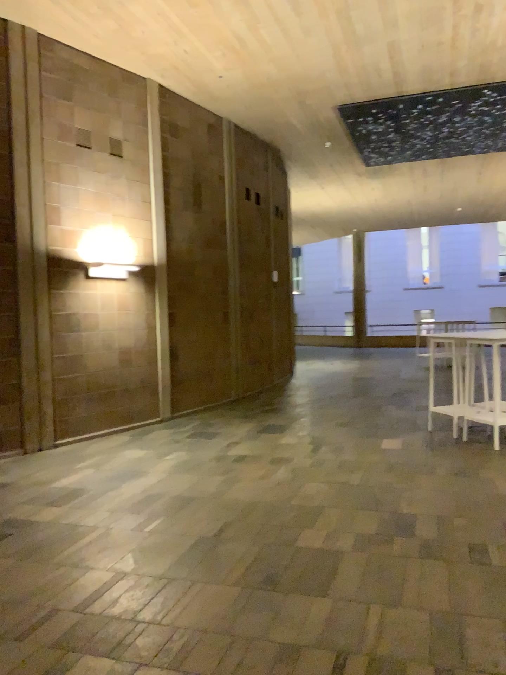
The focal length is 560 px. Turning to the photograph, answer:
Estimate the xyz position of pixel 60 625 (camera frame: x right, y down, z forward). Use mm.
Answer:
(-920, 1417, 2705)

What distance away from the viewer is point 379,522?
3848mm

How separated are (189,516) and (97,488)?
1150 millimetres

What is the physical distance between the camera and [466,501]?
419cm

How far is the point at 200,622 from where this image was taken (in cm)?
268

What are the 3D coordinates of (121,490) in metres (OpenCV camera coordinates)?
(-1.09, 1.34, 4.71)

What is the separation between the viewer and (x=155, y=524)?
393 centimetres

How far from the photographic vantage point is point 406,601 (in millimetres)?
2807

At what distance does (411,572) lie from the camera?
122 inches

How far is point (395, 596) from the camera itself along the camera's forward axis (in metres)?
2.86

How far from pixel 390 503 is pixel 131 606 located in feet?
6.96

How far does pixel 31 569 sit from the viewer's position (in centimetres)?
333

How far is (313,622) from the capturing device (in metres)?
2.65

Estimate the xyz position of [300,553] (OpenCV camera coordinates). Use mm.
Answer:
(293, 1347, 3391)
